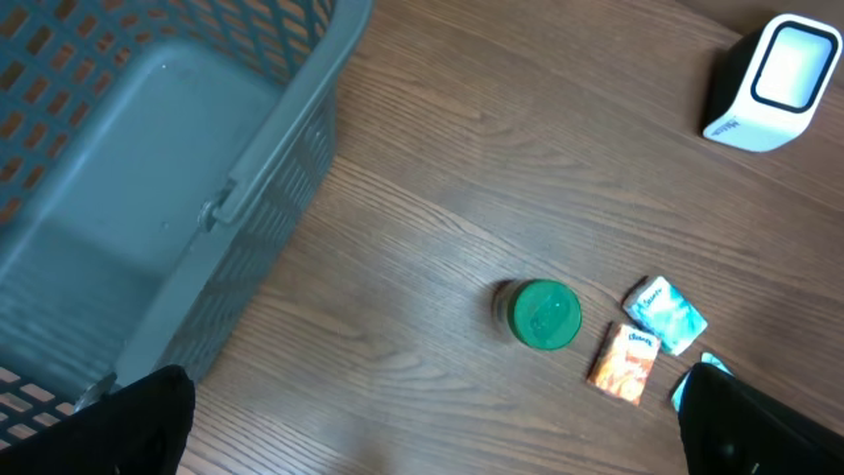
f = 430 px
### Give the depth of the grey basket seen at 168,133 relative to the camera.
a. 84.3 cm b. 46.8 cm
b

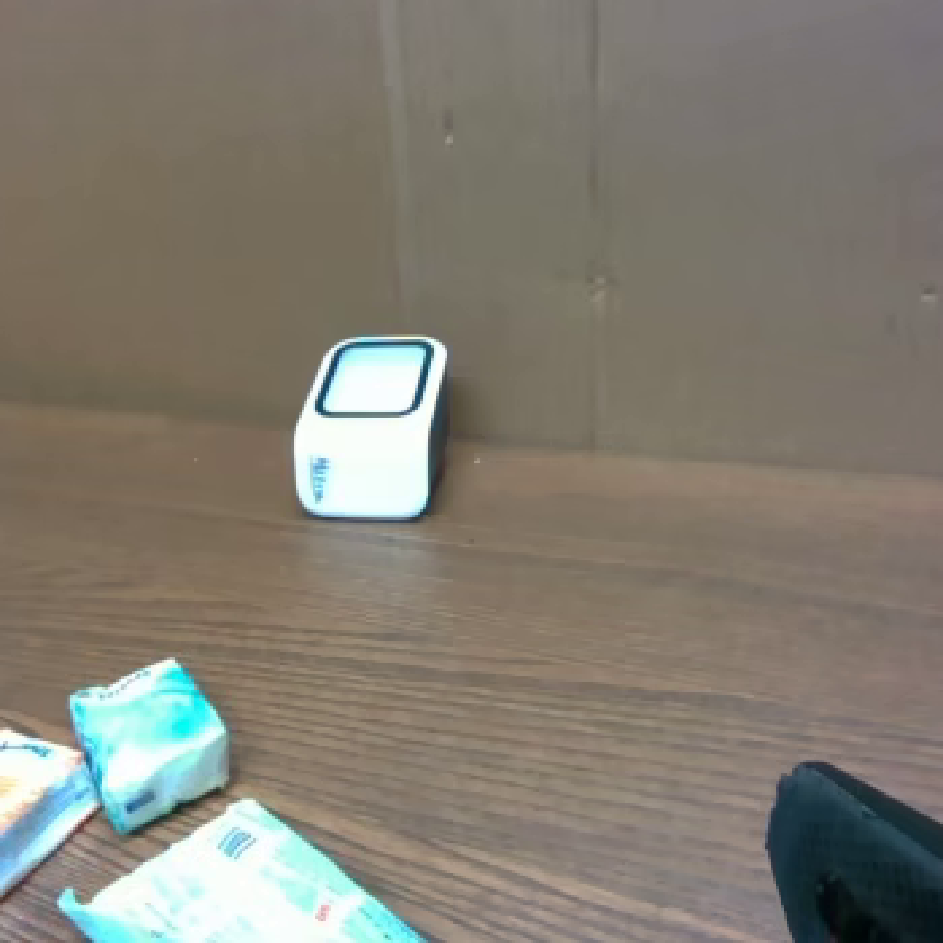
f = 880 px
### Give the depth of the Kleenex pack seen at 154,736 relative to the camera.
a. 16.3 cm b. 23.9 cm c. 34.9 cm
c

